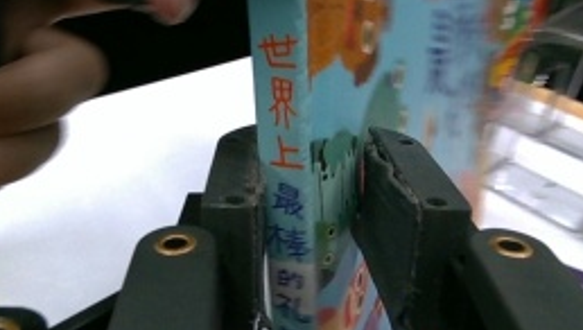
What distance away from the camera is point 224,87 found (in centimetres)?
50.3

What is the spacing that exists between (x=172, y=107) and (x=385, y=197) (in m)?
0.400

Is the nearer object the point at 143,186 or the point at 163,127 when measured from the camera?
the point at 143,186

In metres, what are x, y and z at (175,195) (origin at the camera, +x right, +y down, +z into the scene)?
(-0.086, 0.022, 0.360)

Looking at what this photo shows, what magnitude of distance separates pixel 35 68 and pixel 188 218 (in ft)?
0.244

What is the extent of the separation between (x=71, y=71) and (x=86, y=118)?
12.94 inches

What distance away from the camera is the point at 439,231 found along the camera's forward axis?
77 mm

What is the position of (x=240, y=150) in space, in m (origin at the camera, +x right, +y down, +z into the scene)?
(-0.010, -0.003, 0.092)

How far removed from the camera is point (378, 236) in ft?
0.307

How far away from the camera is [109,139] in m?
0.413

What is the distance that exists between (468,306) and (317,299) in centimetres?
2.8

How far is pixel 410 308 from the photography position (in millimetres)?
82

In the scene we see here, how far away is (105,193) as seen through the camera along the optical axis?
14.05 inches

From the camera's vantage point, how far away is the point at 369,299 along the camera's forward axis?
13.1 centimetres

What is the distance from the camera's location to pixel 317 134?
0.274 ft

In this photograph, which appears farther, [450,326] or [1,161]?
[1,161]

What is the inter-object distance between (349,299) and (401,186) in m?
0.036

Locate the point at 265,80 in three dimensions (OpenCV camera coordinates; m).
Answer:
(-0.004, -0.014, 0.080)

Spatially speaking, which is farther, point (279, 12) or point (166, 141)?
point (166, 141)

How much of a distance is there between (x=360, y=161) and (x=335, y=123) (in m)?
0.018

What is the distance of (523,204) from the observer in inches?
14.47

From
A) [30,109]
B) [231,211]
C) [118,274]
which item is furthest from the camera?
[118,274]

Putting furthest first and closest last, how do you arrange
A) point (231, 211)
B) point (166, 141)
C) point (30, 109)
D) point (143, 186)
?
point (166, 141)
point (143, 186)
point (30, 109)
point (231, 211)
